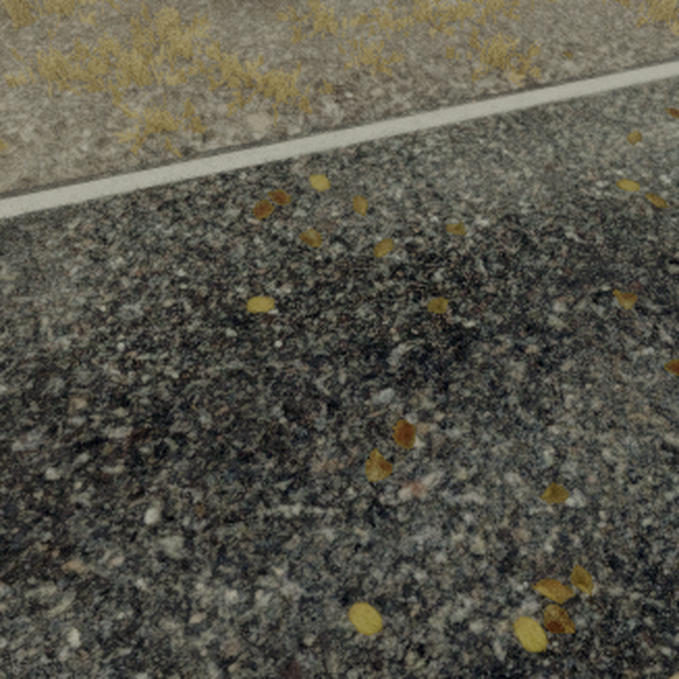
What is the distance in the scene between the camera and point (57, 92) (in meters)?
4.85

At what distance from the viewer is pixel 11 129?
4.64 m

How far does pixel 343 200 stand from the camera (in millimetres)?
4099

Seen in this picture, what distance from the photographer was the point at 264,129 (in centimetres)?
464

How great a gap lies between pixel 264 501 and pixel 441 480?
81 cm

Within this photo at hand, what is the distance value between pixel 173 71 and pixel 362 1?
175 cm

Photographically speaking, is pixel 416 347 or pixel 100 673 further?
pixel 416 347

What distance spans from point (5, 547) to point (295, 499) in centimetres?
121

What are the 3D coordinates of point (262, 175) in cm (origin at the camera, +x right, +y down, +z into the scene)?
(-46, -103, 423)

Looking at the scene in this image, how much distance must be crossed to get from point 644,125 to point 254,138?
9.03 feet

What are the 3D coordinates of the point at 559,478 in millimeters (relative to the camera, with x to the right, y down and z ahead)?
(1060, 662, 3079)

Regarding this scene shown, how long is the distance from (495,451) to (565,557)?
0.57 m

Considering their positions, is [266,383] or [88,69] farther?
[88,69]

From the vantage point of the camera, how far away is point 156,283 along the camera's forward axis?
3.73 metres

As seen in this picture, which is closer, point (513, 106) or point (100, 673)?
point (100, 673)

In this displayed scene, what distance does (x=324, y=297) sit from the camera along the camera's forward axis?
367 cm

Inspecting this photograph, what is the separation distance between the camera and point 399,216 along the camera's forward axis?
4013 millimetres

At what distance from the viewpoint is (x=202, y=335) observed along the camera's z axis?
3542 millimetres

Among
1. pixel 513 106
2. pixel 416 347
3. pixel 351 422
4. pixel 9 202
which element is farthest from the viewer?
pixel 513 106

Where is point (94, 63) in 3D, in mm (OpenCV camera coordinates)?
(-1727, -1986, 4963)

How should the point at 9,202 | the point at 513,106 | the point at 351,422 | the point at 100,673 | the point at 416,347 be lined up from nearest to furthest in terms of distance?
1. the point at 100,673
2. the point at 351,422
3. the point at 416,347
4. the point at 9,202
5. the point at 513,106

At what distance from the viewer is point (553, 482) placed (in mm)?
3046

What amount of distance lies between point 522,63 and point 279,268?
9.37 feet
